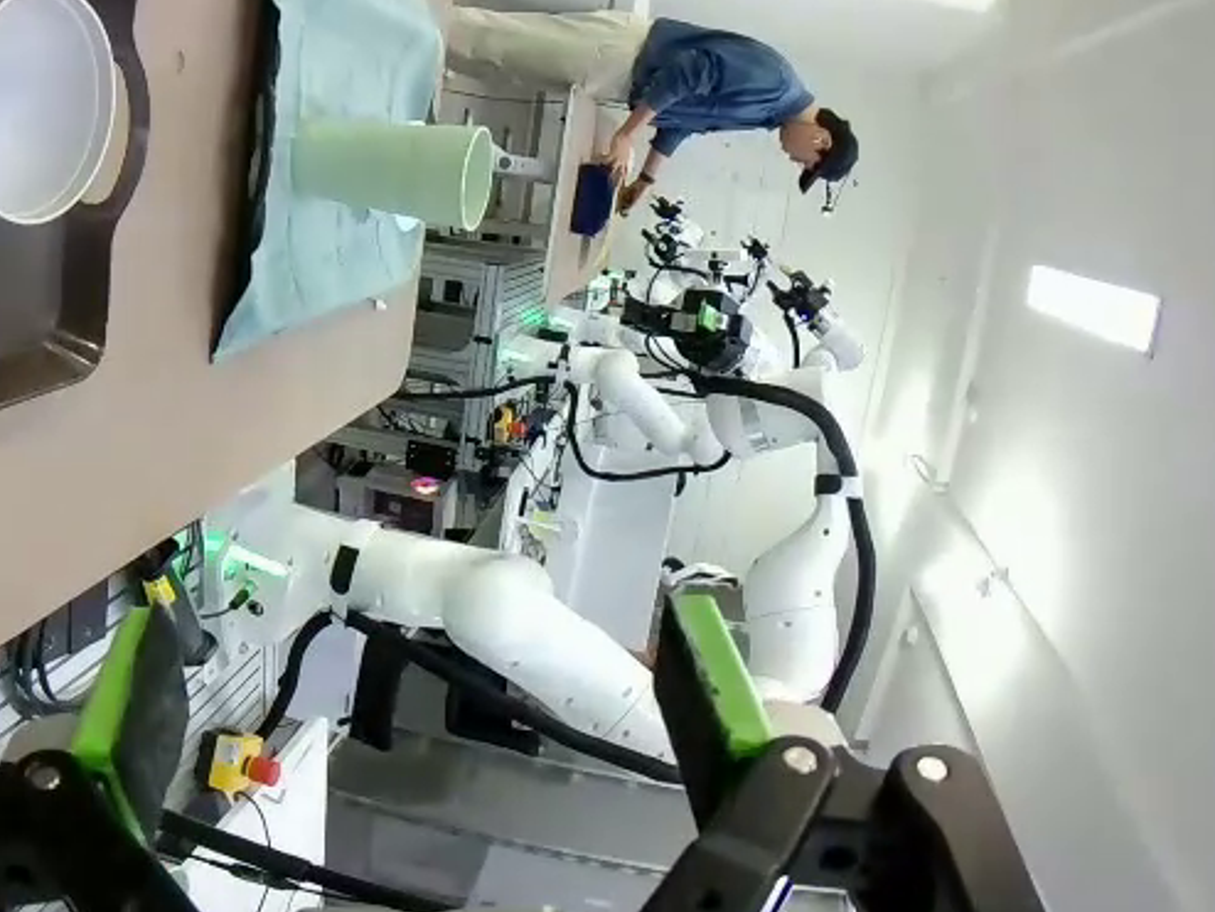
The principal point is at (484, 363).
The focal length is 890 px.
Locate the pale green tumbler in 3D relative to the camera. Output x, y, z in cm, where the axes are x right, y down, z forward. (-5.3, -15.2, 69.4)
